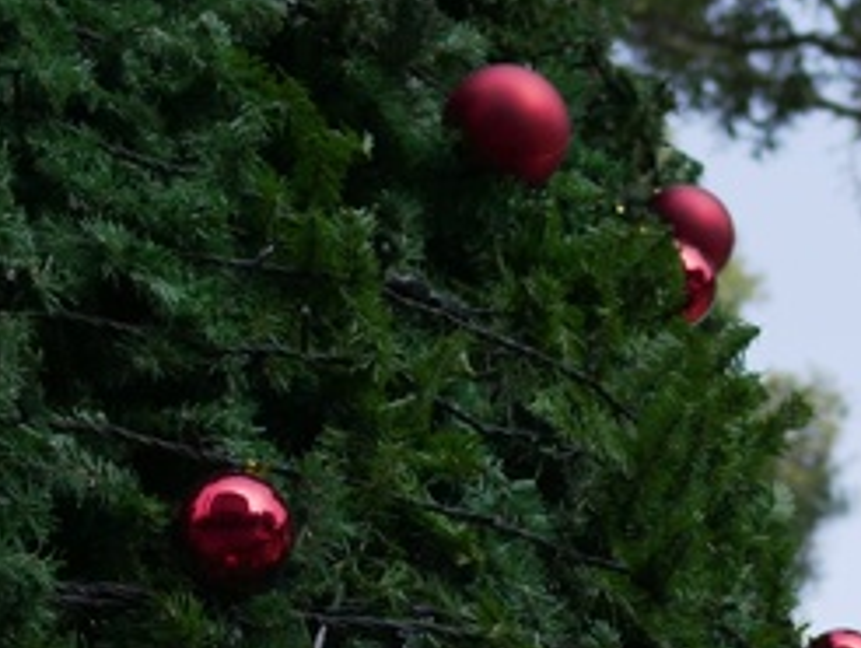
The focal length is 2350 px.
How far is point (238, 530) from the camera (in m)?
2.31
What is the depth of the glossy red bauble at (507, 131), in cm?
285.9
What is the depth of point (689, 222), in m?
3.34
